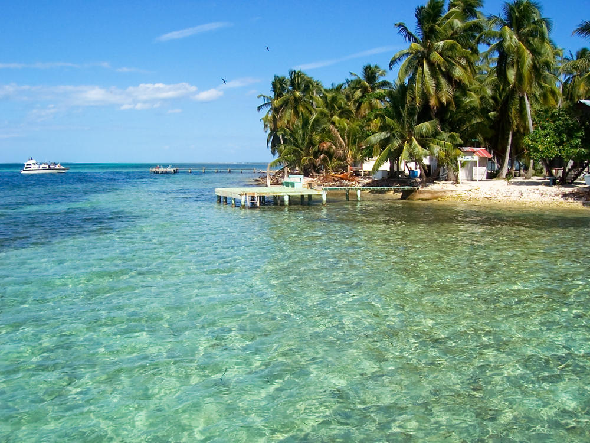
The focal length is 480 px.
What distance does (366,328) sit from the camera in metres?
8.25

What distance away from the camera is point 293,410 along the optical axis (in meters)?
5.71

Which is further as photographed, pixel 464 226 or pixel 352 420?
pixel 464 226

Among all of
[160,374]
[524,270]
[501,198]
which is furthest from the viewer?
[501,198]

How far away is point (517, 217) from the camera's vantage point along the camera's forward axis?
72.1ft

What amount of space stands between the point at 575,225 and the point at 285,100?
3399 centimetres

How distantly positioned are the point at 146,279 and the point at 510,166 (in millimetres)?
39041

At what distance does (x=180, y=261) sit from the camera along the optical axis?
1364 centimetres

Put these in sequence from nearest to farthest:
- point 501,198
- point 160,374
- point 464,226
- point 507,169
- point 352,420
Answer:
1. point 352,420
2. point 160,374
3. point 464,226
4. point 501,198
5. point 507,169

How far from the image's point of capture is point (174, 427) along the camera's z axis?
5.39 metres

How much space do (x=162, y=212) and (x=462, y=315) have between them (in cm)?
2139

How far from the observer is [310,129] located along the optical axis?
4125 cm

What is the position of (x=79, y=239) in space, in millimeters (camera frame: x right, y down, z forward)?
(-8024, 671, 17781)

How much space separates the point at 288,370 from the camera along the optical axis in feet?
22.1

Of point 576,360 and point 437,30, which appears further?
point 437,30

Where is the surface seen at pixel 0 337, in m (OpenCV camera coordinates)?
(-4.89, 1.93, 7.92)

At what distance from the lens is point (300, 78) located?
4822 centimetres

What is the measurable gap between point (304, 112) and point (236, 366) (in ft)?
140

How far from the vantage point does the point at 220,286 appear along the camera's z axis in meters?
10.9

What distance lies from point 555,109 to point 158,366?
3053 cm

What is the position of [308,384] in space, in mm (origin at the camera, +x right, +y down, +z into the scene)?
(184, 2160, 6332)

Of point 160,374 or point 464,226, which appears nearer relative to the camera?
point 160,374

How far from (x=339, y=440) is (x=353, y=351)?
2.27 metres
